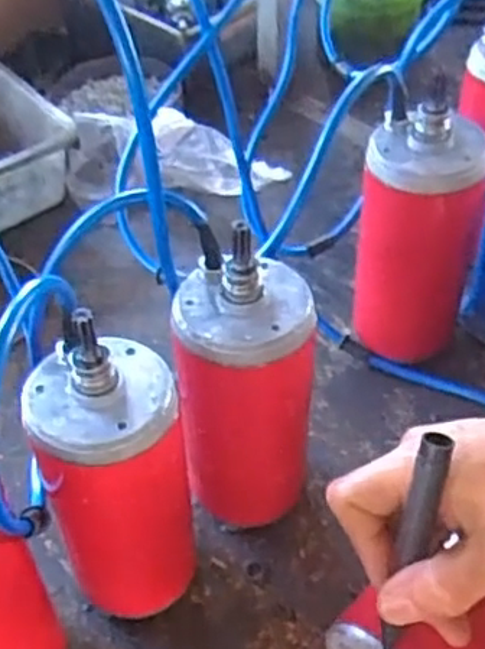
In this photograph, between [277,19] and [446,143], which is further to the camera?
[277,19]

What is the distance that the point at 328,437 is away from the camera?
57.5cm

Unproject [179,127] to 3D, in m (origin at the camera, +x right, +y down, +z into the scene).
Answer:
(-0.060, -0.182, 0.769)

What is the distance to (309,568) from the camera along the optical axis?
1.639 ft

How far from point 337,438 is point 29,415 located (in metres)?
0.27

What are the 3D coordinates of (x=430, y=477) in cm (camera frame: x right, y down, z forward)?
(7.8, 6.4, 33.7)

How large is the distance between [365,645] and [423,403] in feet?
0.77

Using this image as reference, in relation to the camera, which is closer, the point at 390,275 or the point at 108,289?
the point at 390,275

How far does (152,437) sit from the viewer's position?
0.37m

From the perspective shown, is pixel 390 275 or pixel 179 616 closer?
pixel 179 616

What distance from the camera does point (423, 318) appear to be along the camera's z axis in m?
0.58

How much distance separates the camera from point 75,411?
37.3 centimetres

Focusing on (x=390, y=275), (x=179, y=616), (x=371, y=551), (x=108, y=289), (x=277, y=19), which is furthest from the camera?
(x=277, y=19)

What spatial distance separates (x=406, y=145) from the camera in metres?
0.52

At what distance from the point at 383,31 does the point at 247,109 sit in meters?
0.17

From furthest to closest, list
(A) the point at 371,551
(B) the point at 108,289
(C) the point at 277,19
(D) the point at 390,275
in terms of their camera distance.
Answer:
(C) the point at 277,19 → (B) the point at 108,289 → (D) the point at 390,275 → (A) the point at 371,551

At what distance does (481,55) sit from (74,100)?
0.45 m

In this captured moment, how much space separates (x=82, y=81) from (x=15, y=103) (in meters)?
0.10

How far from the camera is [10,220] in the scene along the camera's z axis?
2.459 ft

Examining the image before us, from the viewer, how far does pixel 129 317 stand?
669mm

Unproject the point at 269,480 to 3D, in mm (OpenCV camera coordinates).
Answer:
(16, 95, 484)

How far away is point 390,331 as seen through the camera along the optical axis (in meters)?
0.59

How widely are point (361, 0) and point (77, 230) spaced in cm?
58.6
